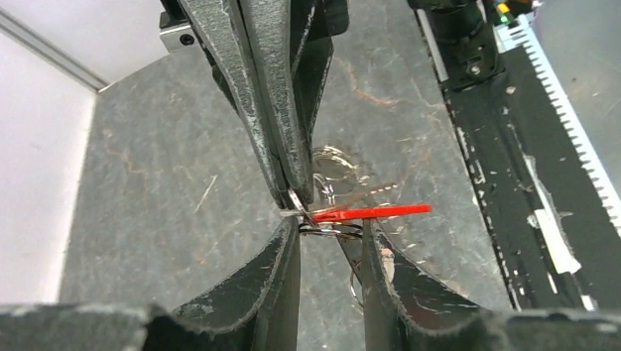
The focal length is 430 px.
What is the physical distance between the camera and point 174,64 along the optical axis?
2.932 feet

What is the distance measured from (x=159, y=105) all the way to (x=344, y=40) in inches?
15.60

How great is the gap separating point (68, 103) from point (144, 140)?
0.814ft

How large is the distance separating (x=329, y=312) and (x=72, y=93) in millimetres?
784

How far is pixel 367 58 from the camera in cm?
65.0

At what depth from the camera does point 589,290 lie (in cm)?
38.8

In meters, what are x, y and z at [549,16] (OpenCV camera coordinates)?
(0.310, -0.207, 0.533)

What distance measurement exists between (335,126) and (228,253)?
0.781ft

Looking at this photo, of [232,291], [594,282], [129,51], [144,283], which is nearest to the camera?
[232,291]

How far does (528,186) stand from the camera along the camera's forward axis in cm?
45.7

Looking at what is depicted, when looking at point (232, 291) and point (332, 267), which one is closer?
point (232, 291)

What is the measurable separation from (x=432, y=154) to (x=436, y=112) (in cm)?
6.1

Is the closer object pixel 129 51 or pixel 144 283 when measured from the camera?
pixel 144 283

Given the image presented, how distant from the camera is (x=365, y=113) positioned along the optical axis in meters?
0.608

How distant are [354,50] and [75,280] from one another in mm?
609

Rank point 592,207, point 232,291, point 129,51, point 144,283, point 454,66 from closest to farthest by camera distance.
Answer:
1. point 232,291
2. point 592,207
3. point 454,66
4. point 144,283
5. point 129,51

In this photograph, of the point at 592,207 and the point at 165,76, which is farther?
the point at 165,76

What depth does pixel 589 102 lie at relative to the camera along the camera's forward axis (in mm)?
462

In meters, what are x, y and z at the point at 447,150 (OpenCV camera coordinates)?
(0.172, -0.032, 0.524)

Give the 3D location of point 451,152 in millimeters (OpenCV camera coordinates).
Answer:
(176, -29, 520)

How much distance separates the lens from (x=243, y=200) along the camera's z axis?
64.7 cm

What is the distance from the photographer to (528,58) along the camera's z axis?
520 mm

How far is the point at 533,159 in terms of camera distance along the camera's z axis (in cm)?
46.6
